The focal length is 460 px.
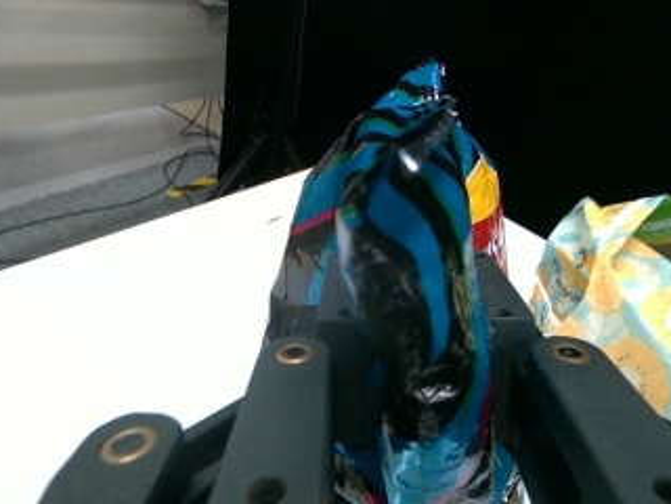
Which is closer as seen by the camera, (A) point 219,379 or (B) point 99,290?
(A) point 219,379

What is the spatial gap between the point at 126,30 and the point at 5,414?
1.491 meters

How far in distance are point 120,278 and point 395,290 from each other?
1.120 ft

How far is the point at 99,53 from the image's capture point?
1.411 m

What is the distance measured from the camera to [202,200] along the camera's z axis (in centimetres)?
167.4

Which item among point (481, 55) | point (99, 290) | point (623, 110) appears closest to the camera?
point (99, 290)

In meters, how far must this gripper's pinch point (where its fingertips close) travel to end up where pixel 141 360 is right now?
0.247

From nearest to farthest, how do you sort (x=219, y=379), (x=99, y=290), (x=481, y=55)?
(x=219, y=379) < (x=99, y=290) < (x=481, y=55)

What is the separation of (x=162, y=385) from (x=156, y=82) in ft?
5.218

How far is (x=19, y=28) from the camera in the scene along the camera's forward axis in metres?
1.203

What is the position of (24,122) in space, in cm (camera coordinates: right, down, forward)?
(-87.4, -36.3, 132.9)

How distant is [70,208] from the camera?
147.4 centimetres

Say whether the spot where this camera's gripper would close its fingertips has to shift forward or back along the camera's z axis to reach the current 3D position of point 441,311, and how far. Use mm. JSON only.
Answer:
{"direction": "back", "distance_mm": 46}

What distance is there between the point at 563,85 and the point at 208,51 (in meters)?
1.280

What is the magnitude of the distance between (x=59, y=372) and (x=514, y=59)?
123.2cm

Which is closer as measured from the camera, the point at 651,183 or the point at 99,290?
the point at 99,290

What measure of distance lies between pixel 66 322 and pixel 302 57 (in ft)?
4.242

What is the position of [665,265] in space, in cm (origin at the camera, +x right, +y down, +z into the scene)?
(22.3, 0.9, 29.2)

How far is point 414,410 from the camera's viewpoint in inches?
2.71

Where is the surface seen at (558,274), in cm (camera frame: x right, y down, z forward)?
(19.3, 1.9, 38.0)

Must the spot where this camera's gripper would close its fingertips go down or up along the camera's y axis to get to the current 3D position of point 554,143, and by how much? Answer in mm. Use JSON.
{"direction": "up", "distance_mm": 294}

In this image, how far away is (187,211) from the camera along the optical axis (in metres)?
0.448

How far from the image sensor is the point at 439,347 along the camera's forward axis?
6.7 centimetres

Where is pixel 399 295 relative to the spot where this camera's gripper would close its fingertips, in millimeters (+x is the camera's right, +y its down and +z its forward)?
(-7, -1, -47)

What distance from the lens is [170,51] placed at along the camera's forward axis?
5.304ft

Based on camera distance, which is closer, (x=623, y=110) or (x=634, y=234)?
(x=634, y=234)

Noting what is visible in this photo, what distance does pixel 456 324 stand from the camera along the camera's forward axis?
0.067m
